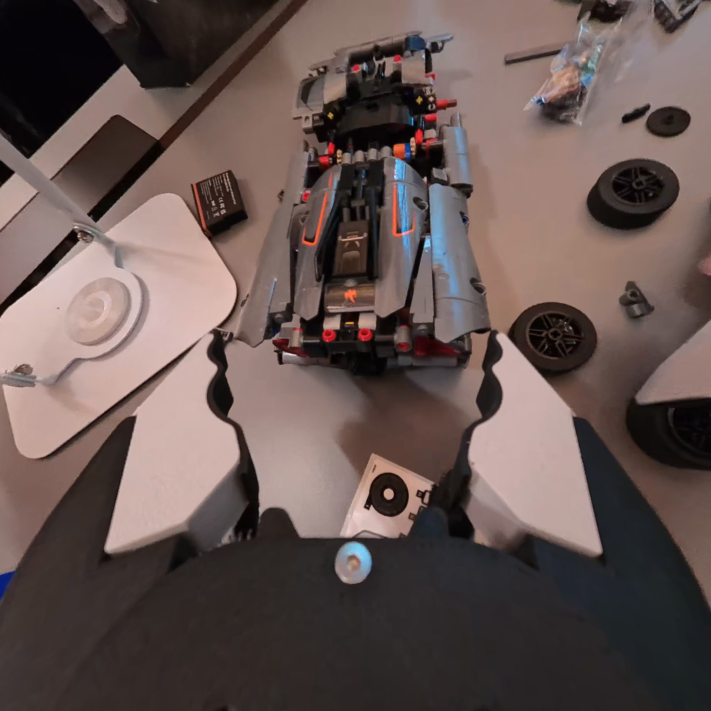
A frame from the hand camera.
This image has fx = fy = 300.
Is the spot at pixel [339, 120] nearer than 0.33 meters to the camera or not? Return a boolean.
true
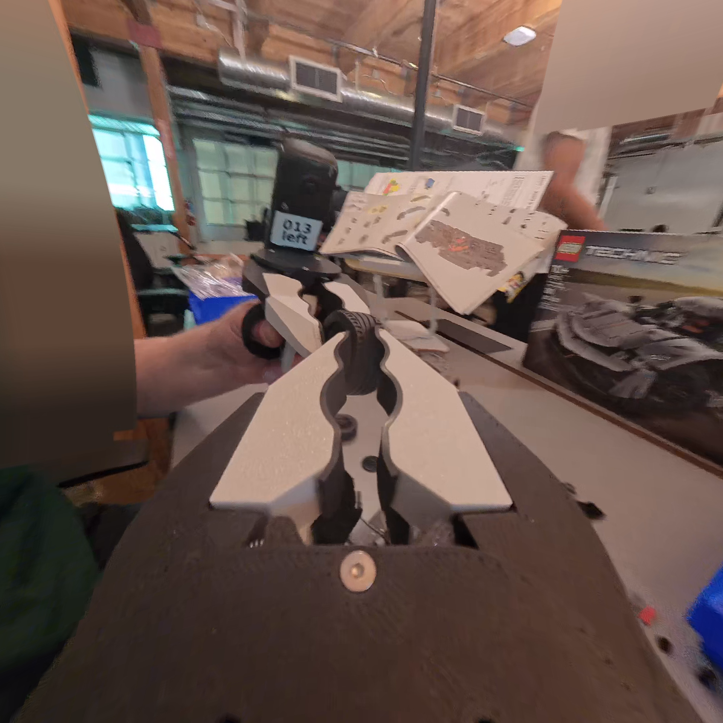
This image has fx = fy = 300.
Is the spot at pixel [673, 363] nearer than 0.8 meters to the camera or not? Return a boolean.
true
